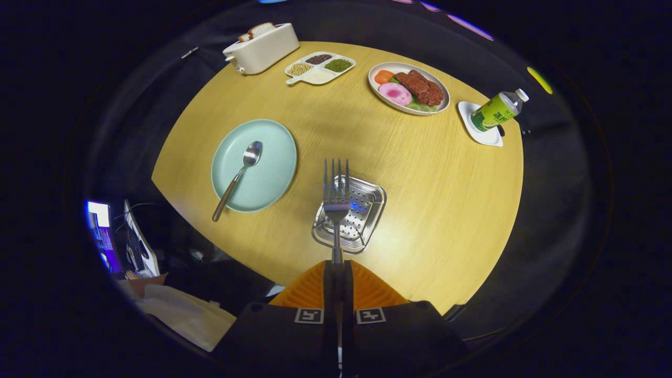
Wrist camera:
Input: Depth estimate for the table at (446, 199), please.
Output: roughly 11.4 inches
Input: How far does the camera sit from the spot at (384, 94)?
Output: roughly 11.7 inches
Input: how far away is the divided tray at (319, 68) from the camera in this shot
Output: roughly 12.3 inches
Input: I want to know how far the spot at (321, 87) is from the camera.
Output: roughly 12.7 inches
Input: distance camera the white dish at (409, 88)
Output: roughly 11.1 inches
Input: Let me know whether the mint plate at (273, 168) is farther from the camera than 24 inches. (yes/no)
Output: no
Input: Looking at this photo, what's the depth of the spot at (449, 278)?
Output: roughly 11.0 inches
